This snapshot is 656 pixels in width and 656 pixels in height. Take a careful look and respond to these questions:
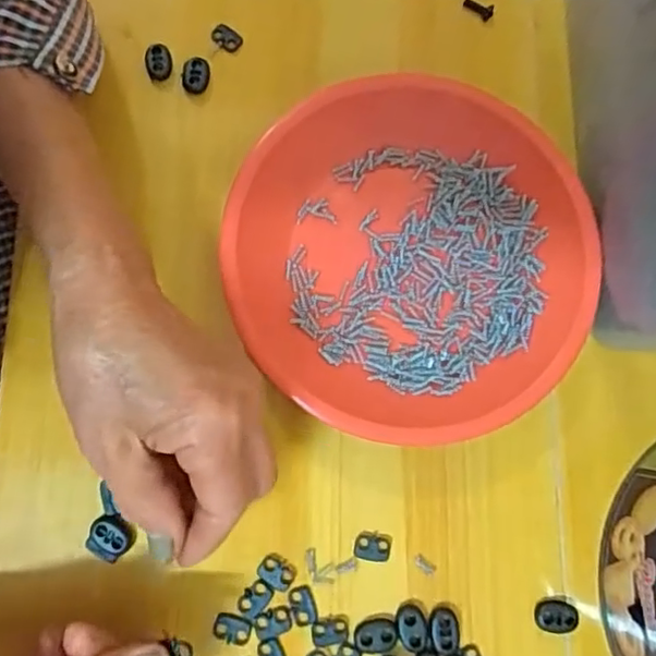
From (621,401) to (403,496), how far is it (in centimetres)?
15.3

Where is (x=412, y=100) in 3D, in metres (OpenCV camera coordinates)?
(0.047, -0.126, 0.357)

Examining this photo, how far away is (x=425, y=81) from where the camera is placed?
0.35 meters

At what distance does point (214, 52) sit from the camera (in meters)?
0.37

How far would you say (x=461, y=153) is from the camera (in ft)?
1.21

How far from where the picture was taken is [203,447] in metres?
0.25

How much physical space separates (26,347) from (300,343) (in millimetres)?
144

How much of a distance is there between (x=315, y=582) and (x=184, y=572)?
0.07 meters

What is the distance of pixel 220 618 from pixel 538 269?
246 mm

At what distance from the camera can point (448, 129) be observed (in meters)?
0.36

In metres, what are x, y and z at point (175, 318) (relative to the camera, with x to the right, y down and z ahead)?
(-0.064, -0.004, 0.272)

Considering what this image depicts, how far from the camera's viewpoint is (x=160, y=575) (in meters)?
0.34

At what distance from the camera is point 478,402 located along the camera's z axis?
340mm

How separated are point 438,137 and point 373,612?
25.6cm

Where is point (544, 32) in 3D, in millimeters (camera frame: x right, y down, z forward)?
(130, -178, 387)

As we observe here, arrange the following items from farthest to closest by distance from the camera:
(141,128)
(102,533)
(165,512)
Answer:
(141,128)
(102,533)
(165,512)

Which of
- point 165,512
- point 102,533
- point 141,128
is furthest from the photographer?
point 141,128

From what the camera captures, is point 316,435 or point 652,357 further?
point 652,357

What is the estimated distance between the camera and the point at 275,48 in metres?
0.38

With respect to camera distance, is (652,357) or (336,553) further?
(652,357)

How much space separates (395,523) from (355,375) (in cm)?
7.9

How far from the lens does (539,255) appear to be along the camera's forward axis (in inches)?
14.20

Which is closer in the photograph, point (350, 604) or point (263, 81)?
point (350, 604)
